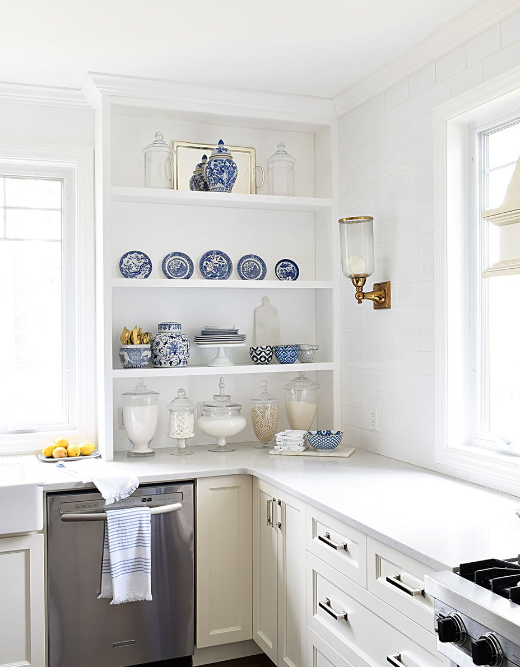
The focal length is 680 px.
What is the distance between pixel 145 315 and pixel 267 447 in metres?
0.91

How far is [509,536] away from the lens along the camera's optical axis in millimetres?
1984

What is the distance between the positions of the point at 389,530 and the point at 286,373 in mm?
1773

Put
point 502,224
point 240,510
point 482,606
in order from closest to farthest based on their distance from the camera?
point 482,606, point 502,224, point 240,510

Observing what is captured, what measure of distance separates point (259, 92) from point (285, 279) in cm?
97

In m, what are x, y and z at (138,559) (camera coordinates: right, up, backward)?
(-0.50, -0.92, -2.79)

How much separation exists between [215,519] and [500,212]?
1.81 m

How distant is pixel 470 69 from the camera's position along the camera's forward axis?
2580 mm

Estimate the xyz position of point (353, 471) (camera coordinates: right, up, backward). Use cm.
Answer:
(39, -58, -288)

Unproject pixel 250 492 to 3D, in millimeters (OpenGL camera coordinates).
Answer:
(-41, -704, -3025)

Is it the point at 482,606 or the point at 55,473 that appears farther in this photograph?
the point at 55,473

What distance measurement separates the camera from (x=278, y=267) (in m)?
3.66

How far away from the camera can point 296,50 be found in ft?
9.35

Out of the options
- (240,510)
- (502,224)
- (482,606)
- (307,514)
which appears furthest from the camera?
(240,510)

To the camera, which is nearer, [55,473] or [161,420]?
[55,473]

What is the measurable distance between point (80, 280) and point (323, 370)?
1342 mm

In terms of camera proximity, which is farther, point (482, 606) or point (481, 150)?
point (481, 150)

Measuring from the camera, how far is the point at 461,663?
159 cm

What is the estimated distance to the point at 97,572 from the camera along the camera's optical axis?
2.79 m

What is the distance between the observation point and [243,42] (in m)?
2.76

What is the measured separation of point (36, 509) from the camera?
2653 mm

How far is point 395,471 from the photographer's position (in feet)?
9.35

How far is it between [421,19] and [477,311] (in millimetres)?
1151
